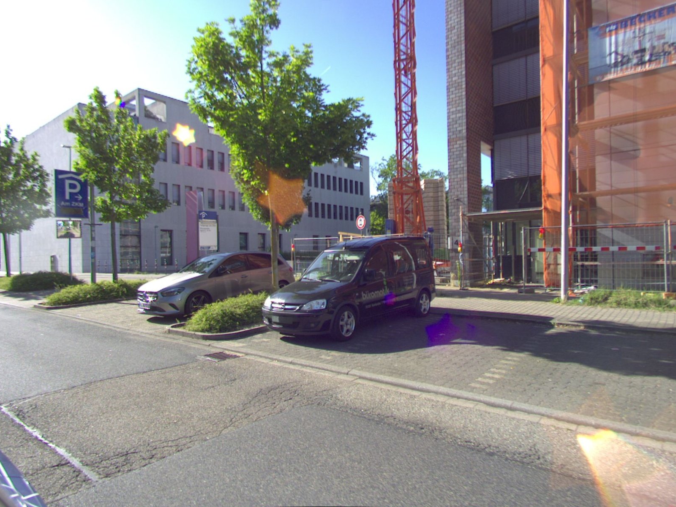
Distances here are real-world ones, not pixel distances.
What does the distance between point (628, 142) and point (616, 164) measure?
0.68 m

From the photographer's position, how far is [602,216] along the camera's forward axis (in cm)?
1593

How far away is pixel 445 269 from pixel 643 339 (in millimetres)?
8306

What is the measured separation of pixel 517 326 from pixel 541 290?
285 inches

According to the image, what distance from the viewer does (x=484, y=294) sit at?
13.1 m

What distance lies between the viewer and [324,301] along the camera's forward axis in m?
6.90

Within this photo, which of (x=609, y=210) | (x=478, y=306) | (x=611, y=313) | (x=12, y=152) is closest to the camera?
(x=611, y=313)

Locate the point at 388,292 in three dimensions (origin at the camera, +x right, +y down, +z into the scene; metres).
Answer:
(0.96, 0.71, 8.04)

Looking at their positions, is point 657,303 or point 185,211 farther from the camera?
point 185,211

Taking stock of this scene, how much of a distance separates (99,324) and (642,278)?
14.8m

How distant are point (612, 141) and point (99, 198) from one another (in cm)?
1686

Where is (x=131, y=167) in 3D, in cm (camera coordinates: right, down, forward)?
(-739, -297, 1492)

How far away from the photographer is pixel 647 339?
6.65 meters

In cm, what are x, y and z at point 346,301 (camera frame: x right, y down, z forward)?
(14, 77, 707)

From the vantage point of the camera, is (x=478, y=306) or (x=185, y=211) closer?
(x=478, y=306)

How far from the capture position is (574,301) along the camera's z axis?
1051 cm

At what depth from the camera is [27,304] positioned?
15090mm

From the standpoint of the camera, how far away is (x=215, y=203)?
1974 inches

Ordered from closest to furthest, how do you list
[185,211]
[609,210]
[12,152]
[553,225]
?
[609,210] → [553,225] → [12,152] → [185,211]

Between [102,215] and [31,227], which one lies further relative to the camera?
[31,227]

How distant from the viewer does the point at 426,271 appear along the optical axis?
9.37m

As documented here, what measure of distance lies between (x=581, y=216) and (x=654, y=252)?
437 cm

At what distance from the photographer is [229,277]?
10.7 m
